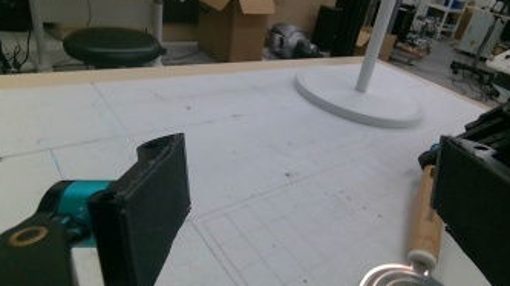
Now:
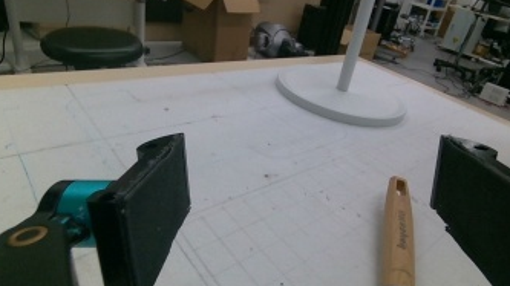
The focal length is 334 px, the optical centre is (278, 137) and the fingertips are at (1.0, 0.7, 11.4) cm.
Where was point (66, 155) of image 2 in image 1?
[94, 150]
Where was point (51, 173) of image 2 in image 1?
[81, 167]
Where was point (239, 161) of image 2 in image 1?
[260, 159]
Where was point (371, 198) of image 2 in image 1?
[391, 199]
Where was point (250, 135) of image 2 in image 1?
[270, 134]
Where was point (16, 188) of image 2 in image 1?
[49, 181]
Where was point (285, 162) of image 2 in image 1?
[306, 162]
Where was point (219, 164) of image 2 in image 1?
[241, 162]
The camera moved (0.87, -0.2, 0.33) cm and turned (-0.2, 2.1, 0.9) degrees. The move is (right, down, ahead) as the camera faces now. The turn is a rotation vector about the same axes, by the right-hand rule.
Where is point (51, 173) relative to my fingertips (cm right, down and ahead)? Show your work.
In image 1: (81, 167)
Lens distortion: small
With the camera's turn undone = (81, 167) rotated by (0.2, -2.1, -0.9) degrees = (65, 170)
Shift in x = 65 - 51 = 14 px
Pixels from centre = 65 - 278 = -213 px
Depth = (focal length * move right - pixels from centre * move ahead) / shift = (334 * 0.87 - (-213) * 0.33) / 14 = (290.58 - (-70.29)) / 14 = 360.87 / 14 = 25.8 cm
Right of the camera ≈ -17.8 cm
Down from the camera ≈ 2.8 cm
Offset = (right, down, depth) - fingertips = (-17.8, 2.8, 25.8) - (1.0, 0.7, 11.4) = (-18.8, 2.1, 14.4) cm
Between the fingers? no
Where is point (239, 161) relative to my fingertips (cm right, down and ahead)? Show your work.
In image 1: (260, 159)
Lens distortion: small
With the camera's turn undone = (260, 159) rotated by (0.2, -2.1, -0.9) degrees = (248, 158)
Shift in x = 248 - 239 = 9 px, too small to triangulate
Estimated depth ≈ 32.3 cm
Right of the camera = (x - centre x) * depth / focal length = (239 - 278) * 32.3 / 334 = -3.8 cm
Down from the camera = (y - centre y) * depth / focal length = (161 - 137) * 32.3 / 334 = 2.3 cm
Offset = (right, down, depth) - fingertips = (-3.8, 2.3, 32.3) - (1.0, 0.7, 11.4) = (-4.8, 1.6, 20.9) cm
Between the fingers? no
